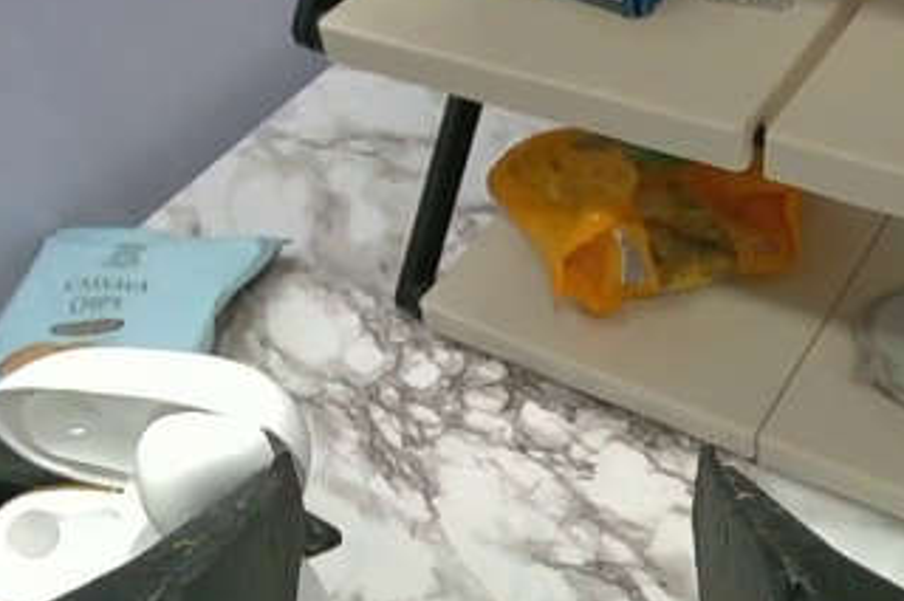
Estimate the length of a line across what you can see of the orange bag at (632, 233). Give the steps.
Real span ≈ 18.0 cm
Edge pixels: (497, 203), (784, 267)
Span in pixels = √((784 − 497)² + (267 − 203)²) = 294 px
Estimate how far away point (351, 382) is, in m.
0.701
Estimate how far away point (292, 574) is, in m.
0.142
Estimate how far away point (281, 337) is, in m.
0.738
